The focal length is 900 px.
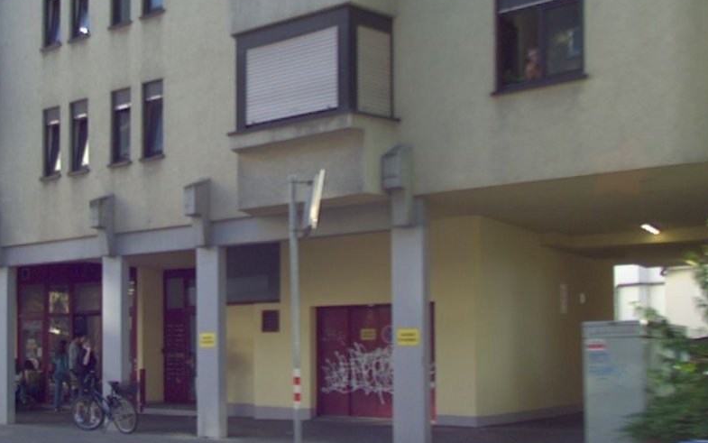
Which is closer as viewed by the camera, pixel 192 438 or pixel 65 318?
pixel 192 438

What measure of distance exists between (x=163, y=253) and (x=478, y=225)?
17.9 feet

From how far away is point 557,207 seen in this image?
49.7 ft

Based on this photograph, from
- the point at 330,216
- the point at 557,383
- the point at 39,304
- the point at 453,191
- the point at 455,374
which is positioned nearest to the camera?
the point at 453,191

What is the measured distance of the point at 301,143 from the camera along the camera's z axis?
13.8 metres

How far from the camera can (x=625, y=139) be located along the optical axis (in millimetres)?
12633

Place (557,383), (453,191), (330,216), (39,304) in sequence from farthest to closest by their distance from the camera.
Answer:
(39,304)
(557,383)
(330,216)
(453,191)

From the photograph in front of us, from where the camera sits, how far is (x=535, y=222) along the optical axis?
54.8ft

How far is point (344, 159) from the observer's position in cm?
1373

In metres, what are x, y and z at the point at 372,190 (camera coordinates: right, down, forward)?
(0.23, -0.42, 13.55)

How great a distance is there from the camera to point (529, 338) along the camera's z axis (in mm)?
17801

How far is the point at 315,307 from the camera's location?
683 inches

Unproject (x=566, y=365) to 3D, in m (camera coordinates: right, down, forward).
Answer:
(4.22, 2.89, 19.62)

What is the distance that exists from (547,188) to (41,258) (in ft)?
32.5

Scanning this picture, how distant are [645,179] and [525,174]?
1.48m

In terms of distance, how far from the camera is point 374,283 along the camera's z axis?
662 inches

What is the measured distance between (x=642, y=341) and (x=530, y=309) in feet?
29.6

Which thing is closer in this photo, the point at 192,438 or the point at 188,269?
the point at 192,438

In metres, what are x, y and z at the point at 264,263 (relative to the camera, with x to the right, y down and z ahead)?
(-2.10, 0.94, 21.37)

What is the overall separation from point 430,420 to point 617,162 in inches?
165

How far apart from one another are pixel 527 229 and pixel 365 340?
3.49 metres

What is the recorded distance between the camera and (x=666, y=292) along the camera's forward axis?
132 ft

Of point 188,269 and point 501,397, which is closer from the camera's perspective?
point 501,397
